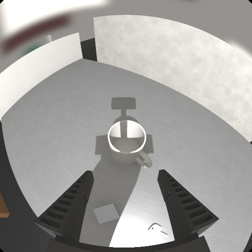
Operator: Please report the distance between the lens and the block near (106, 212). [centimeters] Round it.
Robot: Roughly 17 cm.
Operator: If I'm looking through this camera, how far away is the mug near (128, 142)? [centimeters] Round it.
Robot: It's about 28 cm away.
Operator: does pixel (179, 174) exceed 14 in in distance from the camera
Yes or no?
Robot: no
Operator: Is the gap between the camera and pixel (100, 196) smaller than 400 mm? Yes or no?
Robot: yes
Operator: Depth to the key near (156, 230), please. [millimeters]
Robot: Roughly 155 mm from the viewpoint.
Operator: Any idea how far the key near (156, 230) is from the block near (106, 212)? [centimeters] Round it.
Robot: About 12 cm.
